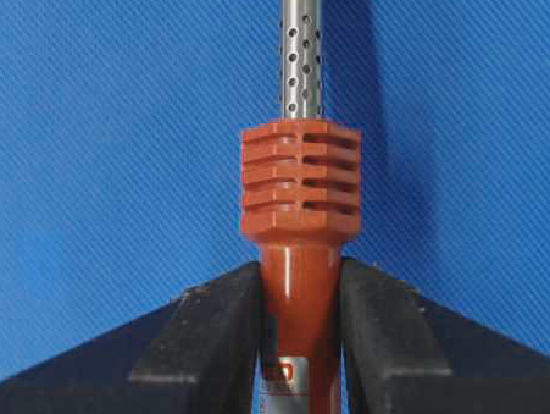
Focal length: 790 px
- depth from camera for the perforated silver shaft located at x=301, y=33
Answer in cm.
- 16.0 cm
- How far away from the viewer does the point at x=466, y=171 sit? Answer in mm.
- 176 mm
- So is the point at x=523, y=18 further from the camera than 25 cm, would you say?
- No
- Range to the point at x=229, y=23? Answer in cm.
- 18.1 cm
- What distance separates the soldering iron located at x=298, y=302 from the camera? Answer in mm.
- 153 mm
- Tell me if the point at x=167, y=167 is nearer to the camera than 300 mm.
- Yes
